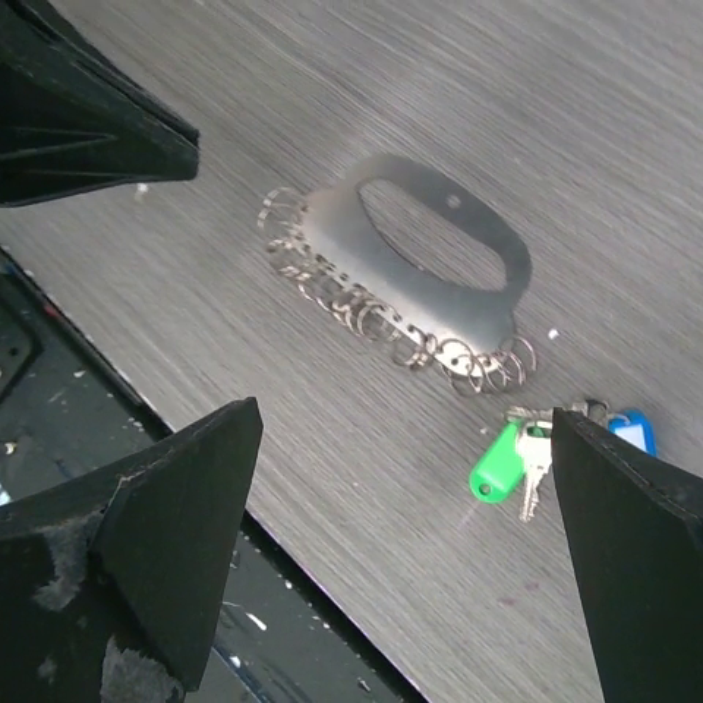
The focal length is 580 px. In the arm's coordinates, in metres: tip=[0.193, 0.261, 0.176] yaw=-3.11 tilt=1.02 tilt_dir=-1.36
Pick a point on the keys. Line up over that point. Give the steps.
Keys: at (525, 453)
Where the gripper would land: (490, 420)
Offset right in the image ≈ 0.018 m
Offset up in the image ≈ -0.016 m
Image right, in the arm's axes = (cos(yaw), sin(yaw)) = (cos(-3.11), sin(-3.11)) = (-1.000, -0.032)
Image up, in the arm's axes = (-sin(yaw), cos(yaw)) = (0.032, -1.000)
Move = offset right * image right + offset up * image up = 0.018 * (-1.000, -0.032) + (-0.016) * (0.032, -1.000) = (-0.019, 0.015) m
Goal = tip + move = (0.193, 0.261) + (-0.019, 0.015) = (0.174, 0.276) m
Length of the move = sqrt((-0.019)^2 + 0.015^2) = 0.024 m
Lined up to begin with (within 0.02 m)? 0.024 >= 0.02, so no
